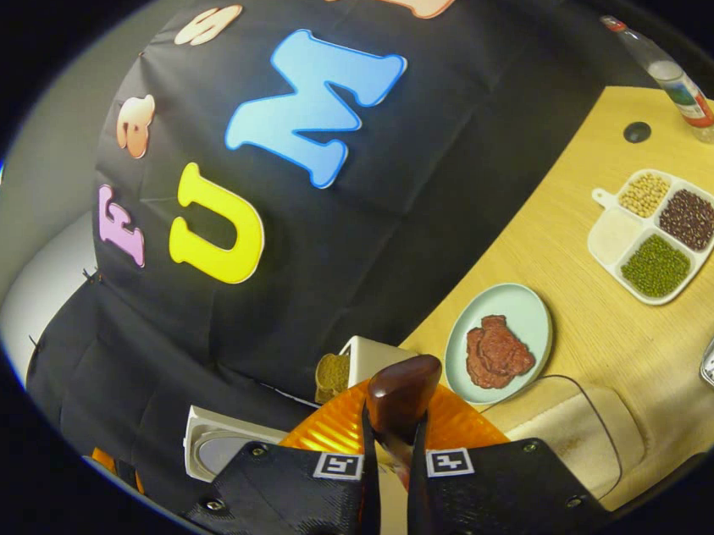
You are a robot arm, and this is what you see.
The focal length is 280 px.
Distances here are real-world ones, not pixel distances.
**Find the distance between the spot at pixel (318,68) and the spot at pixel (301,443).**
distance from the spot at pixel (318,68) to the spot at pixel (301,443) is roughly 61.6 centimeters

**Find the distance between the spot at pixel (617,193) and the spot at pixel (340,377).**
distance from the spot at pixel (617,193) to the spot at pixel (340,377) is roughly 53.1 centimeters

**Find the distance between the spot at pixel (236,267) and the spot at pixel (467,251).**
distance from the spot at pixel (236,267) to the spot at pixel (467,251) is roughly 58.0 centimeters

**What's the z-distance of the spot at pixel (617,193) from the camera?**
Along the camera's viewing axis, the spot at pixel (617,193) is 22.3 centimeters out.

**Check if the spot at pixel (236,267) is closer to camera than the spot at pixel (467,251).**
no

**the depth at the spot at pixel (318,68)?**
The range from the camera to the spot at pixel (318,68) is 40.3 centimeters.

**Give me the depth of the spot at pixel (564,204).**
In camera coordinates, the spot at pixel (564,204) has a depth of 33.7 centimeters.

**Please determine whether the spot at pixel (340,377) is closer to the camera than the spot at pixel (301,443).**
no

